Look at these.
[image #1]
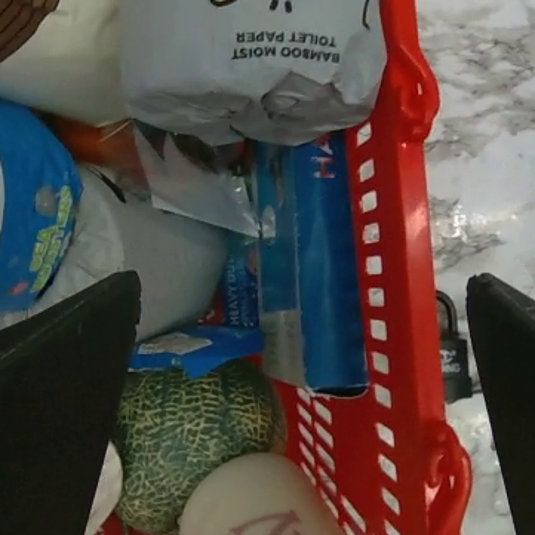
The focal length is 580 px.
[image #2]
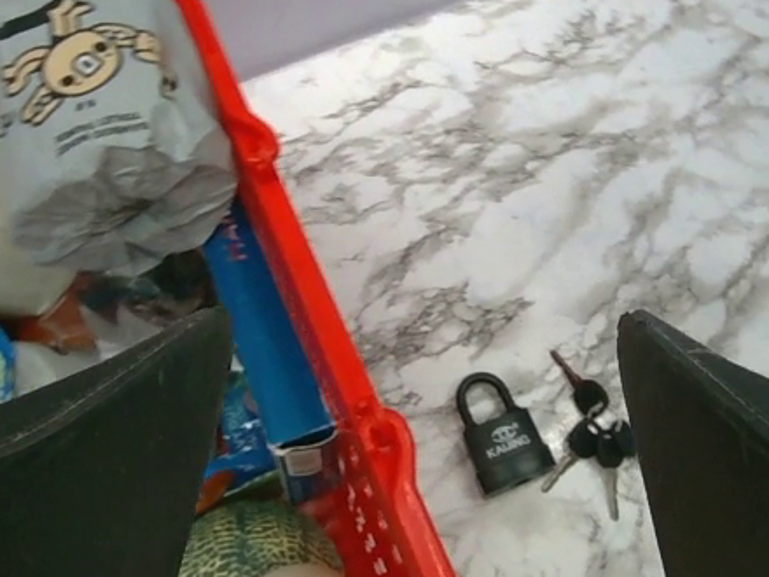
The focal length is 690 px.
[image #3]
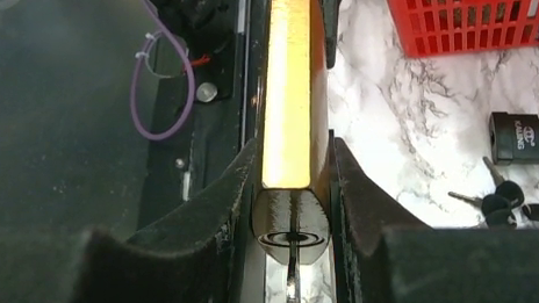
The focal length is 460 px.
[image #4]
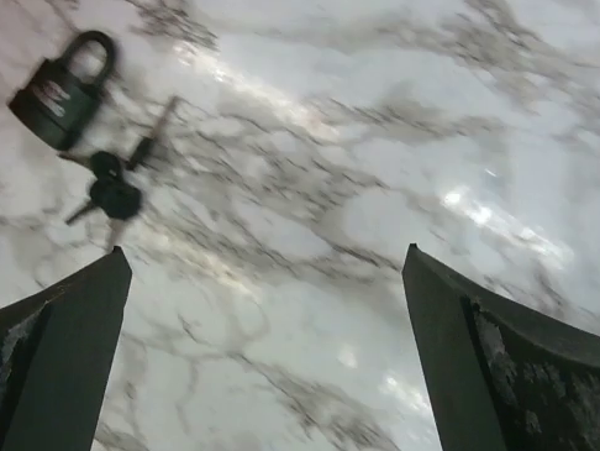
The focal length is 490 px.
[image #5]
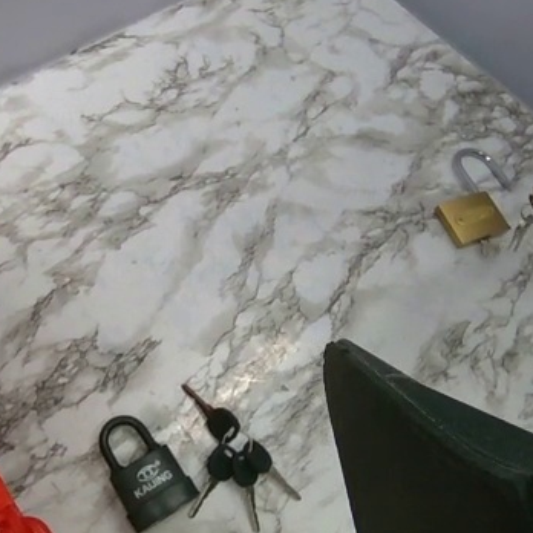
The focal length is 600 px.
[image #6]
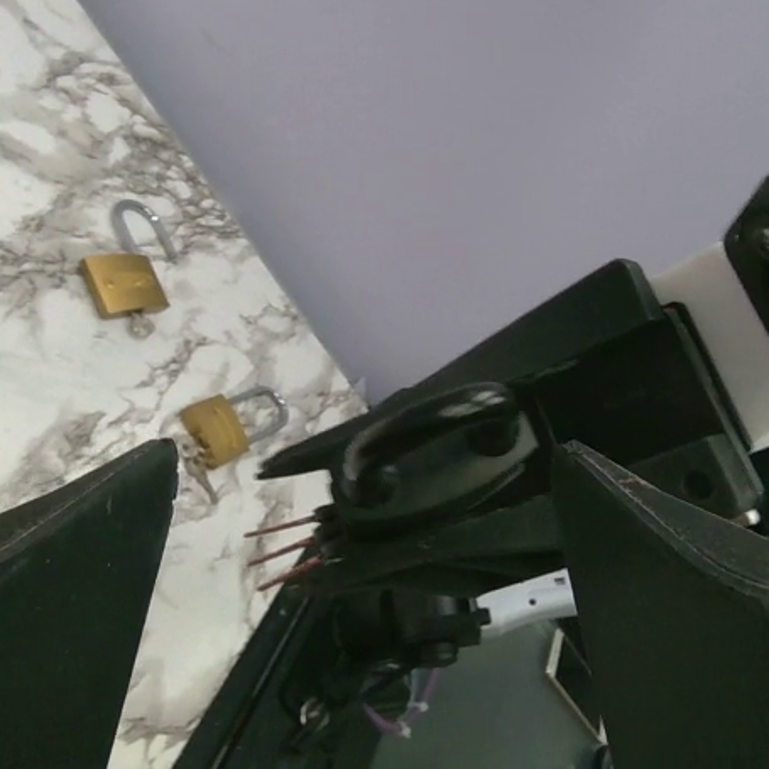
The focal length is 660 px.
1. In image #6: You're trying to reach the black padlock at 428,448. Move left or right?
Easy: right.
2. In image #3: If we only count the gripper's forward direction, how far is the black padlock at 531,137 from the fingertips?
About 18.1 centimeters.
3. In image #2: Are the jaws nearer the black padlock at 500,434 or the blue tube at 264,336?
It would be the blue tube.
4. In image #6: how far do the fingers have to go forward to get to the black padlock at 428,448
It's 1.2 centimeters.
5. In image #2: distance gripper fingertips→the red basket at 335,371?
Approximately 15.9 centimeters.
